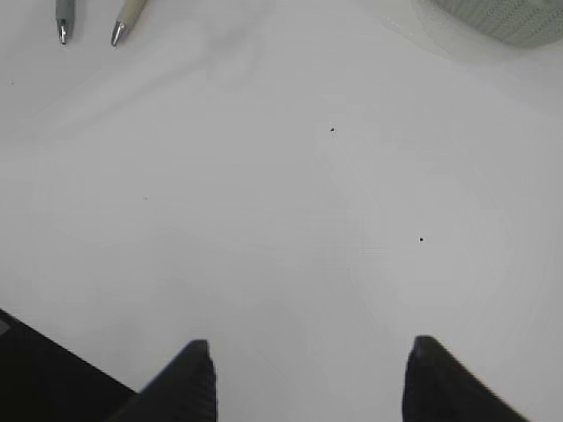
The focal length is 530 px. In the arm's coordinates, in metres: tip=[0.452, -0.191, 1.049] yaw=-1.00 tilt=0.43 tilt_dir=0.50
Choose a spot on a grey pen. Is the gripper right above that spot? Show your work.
Grey pen: pixel (69, 19)
Where the gripper would land: (288, 276)
Gap right in the picture: about -0.157 m
Gap up in the picture: about 0.186 m
Picture right, in the arm's axes = (cos(yaw), sin(yaw)) = (cos(-1.00), sin(-1.00)) = (0.540, -0.841)
Picture up, in the arm's axes = (-sin(yaw), cos(yaw)) = (0.841, 0.540)
Move = gap right * picture right + gap up * picture up = -0.157 * (0.540, -0.841) + 0.186 * (0.841, 0.540) = (0.072, 0.232) m
Goal = tip + move = (0.452, -0.191) + (0.072, 0.232) = (0.524, 0.041) m
Distance to move = sqrt(0.072^2 + 0.232^2) = 0.243 m
Lined up (within 0.02 m)? 0.243 >= 0.02, so no
